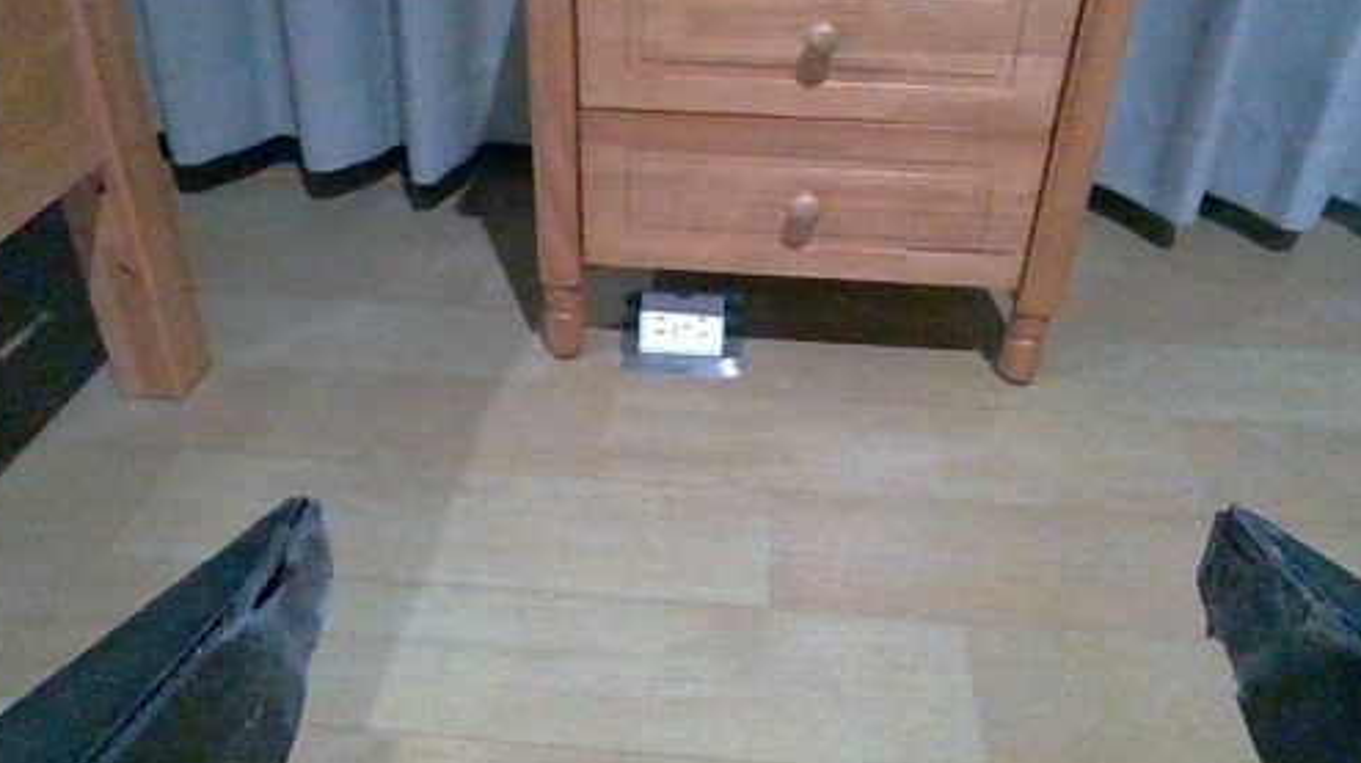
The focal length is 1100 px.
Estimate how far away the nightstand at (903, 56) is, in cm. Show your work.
Actual size ≈ 43.7 cm
Endpoints: (531, 36), (1117, 68)
Apparent size = √((1117 - 531)² + (68 - 36)²) = 587 px
Distance = focal length × actual size / apparent size = 1100 × 43.7 / 587 = 81.9 cm
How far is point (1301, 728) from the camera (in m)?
0.087
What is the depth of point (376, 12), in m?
1.188
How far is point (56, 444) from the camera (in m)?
0.915
